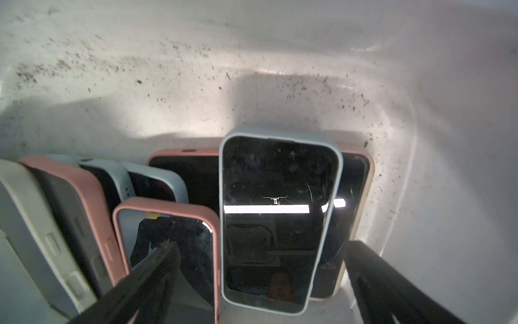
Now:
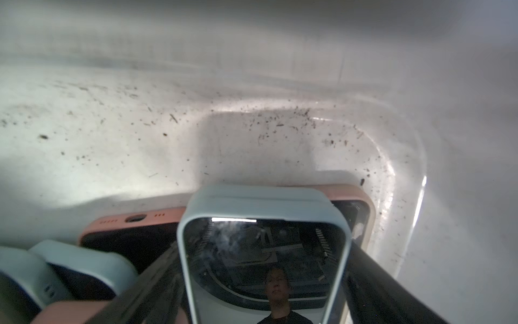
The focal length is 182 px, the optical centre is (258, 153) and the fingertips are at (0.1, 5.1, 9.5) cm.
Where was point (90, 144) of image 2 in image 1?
[168, 90]
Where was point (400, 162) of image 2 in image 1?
[397, 128]
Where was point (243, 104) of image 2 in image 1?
[279, 69]
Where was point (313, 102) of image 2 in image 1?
[331, 71]
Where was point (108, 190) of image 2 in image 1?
[172, 128]
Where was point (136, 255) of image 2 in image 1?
[187, 179]
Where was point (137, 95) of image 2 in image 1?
[207, 55]
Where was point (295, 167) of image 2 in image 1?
[312, 124]
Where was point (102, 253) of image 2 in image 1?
[166, 170]
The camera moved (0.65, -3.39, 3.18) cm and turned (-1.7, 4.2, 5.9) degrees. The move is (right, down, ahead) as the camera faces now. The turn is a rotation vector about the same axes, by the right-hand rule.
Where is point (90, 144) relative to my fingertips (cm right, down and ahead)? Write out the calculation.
Match in image 1: (168, 90)
Lens distortion: small
Corrected for the turn = (168, 90) rotated by (1.7, -4.2, -5.9) degrees = (143, 92)
Parallax in x = 143 - 90 = 53 px
Pixels from centre = 143 - 258 = -115 px
Depth = (focal length × move right - pixels from centre × move ahead) / parallax = (182 × 0.65 - (-115) × 3.18) / 53 = (118.3 - (-365.7)) / 53 = 484 / 53 = 9.1 cm
Right of the camera = (x - centre x) × depth / focal length = (90 - 258) × 9.1 / 182 = -8.4 cm
Down from the camera = (y - centre y) × depth / focal length = (144 - 153) × 9.1 / 182 = -0.4 cm
From the fingertips = (right, down, depth) - fingertips = (-8.4, -0.4, 9.1) - (0.1, 5.1, 9.5) = (-8.5, -5.5, -0.4) cm
Between the fingers? no
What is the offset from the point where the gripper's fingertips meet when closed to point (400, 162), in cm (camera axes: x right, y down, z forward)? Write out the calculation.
Match in image 1: (397, 128)
Lens distortion: small
Corrected for the turn = (397, 128) rotated by (1.7, -4.2, -5.9) degrees = (374, 111)
Parallax in y = 111 - 162 = -51 px
Pixels from centre = 111 - 153 = -42 px
Depth = (focal length × move down - pixels from centre × move ahead) / parallax = (182 × (-3.39) - (-42) × 3.18) / (-51) = (-616.98 - (-133.56)) / (-51) = -483.42 / (-51) = 9.5 cm
Right of the camera = (x - centre x) × depth / focal length = (400 - 258) × 9.5 / 182 = 7.4 cm
Down from the camera = (y - centre y) × depth / focal length = (162 - 153) × 9.5 / 182 = 0.5 cm
From the fingertips = (right, down, depth) - fingertips = (7.4, 0.5, 9.5) - (0.1, 5.1, 9.5) = (7.3, -4.6, 0.0) cm
Between the fingers? no
